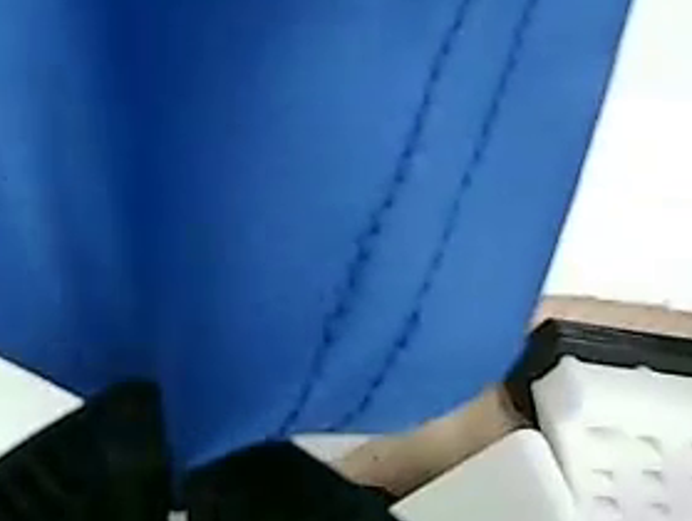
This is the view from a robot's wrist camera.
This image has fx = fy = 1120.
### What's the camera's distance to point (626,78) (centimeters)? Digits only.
19

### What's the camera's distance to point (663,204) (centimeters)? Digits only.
21

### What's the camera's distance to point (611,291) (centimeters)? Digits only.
22

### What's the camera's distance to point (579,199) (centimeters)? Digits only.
20

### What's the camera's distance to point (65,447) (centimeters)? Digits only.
12

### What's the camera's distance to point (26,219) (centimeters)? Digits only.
17

